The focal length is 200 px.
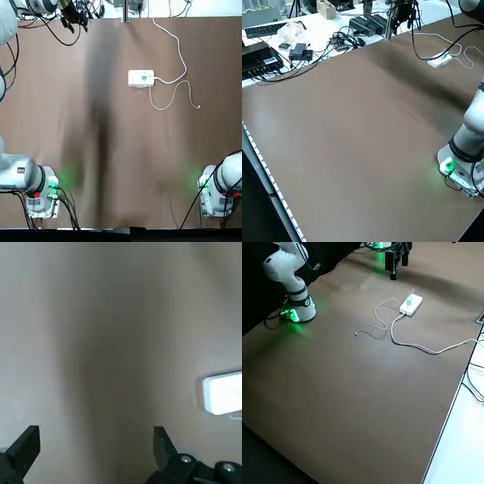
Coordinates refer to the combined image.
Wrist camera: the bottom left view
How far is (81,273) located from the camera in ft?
1.33

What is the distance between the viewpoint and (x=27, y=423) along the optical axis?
389mm

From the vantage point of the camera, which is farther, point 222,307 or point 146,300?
point 222,307

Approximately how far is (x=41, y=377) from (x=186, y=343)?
33.7 centimetres

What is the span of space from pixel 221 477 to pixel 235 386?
1.488 feet

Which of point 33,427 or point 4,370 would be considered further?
point 4,370

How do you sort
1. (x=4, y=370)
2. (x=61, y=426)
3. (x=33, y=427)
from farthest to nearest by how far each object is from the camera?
1. (x=61, y=426)
2. (x=4, y=370)
3. (x=33, y=427)

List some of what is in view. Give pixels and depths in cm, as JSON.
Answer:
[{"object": "strip", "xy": [235, 391], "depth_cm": 48.1}]

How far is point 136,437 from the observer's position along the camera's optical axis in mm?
451

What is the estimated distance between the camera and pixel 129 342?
43.7cm

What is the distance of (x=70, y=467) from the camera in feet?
1.36

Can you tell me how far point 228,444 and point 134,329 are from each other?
1.258 ft

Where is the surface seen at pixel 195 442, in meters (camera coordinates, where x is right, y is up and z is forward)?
(0.183, -0.197, 0.490)

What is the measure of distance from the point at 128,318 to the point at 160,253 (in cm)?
16.4

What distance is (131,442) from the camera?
44.8cm

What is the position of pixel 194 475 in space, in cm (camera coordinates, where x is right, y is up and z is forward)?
(3.2, -5.0, 8.7)

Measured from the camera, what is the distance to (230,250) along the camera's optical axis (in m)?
0.49

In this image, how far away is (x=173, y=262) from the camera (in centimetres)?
45.5
